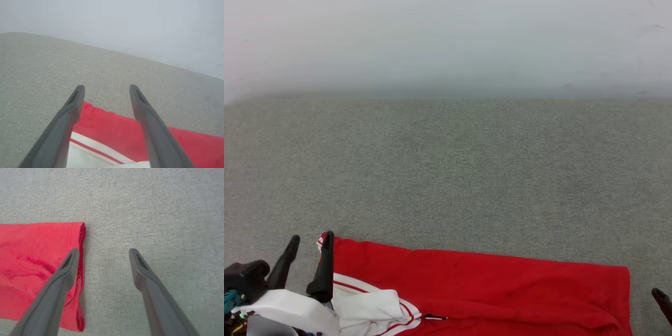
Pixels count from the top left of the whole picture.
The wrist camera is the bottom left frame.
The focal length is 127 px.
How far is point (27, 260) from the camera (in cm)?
17.3
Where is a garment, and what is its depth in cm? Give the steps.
Position in the image: (2, 256)
Edges: (11, 224), (11, 319)
Size in the image = 319 − 224 = 95 px
Actual size ≈ 13.7 cm
Distance from the camera = focal length × actual size / size in the image = 127 × 13.7 / 95 = 18.3 cm
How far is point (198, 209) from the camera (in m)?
0.145
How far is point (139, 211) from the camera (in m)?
0.159
